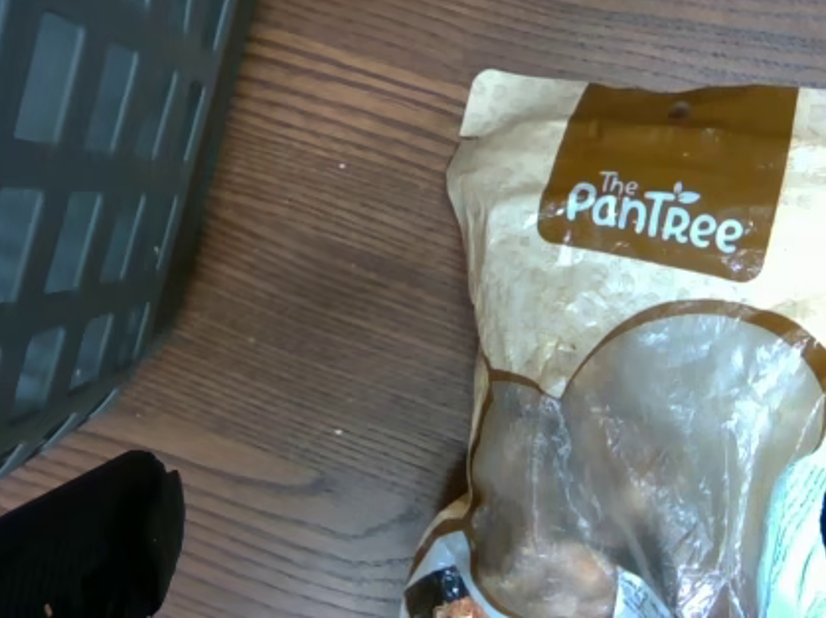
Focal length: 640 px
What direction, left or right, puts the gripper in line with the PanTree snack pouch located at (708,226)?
Right.

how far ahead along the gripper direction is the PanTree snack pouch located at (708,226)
Approximately 0.107 metres.

